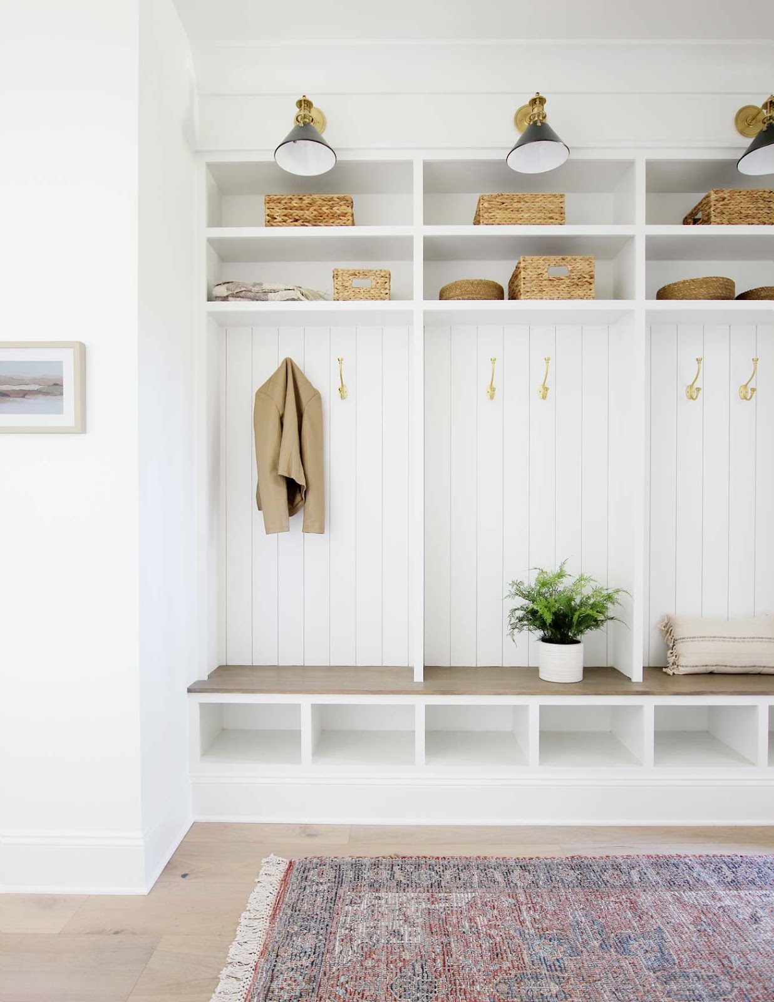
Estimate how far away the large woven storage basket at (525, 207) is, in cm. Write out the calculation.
Endpoints: (475, 210), (565, 210)
Real span ≈ 35.8 cm
Span in pixels = 565 − 475 = 90 px
Focal length ≈ 670 px
Distance from the camera = focal length × real span / span in pixels = 670 × 35.8 / 90 = 266.5 cm
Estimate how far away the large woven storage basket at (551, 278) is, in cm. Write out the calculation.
Endpoints: (508, 280), (595, 280)
Real span ≈ 34.3 cm
Span in pixels = 595 − 508 = 87 px
Distance from the camera = focal length × real span / span in pixels = 670 × 34.3 / 87 = 264.1 cm
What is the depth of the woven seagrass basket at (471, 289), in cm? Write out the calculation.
Endpoints: (439, 290), (504, 290)
Real span ≈ 26.0 cm
Span in pixels = 504 − 439 = 65 px
Distance from the camera = focal length × real span / span in pixels = 670 × 26.0 / 65 = 268.0 cm
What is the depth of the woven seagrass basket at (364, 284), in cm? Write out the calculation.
Endpoints: (333, 284), (390, 284)
Real span ≈ 23.1 cm
Span in pixels = 390 − 333 = 57 px
Distance from the camera = focal length × real span / span in pixels = 670 × 23.1 / 57 = 271.5 cm
